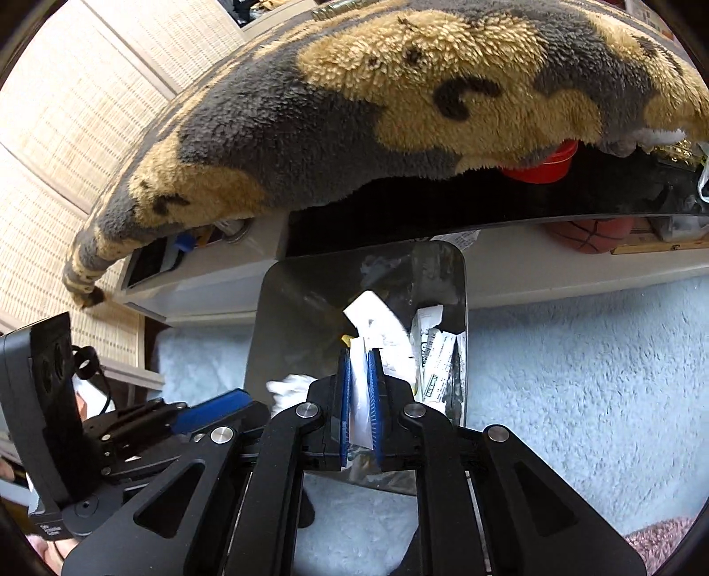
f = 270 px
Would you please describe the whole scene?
A black gripper with blue-lined fingers is held above a dark open container with white papers or wrappers inside. The container sits on light blue carpet, and a fuzzy grey and tan patterned fabric stretches across the top of the view. A reddish ball with dark lines and a red container are partly visible in the background.
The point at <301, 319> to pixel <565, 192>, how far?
288 mm
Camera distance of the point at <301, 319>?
242 mm
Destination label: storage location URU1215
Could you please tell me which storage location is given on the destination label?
The storage location given is URU1215.
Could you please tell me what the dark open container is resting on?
The carpeted floor.
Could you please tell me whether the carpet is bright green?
No, it isn't.
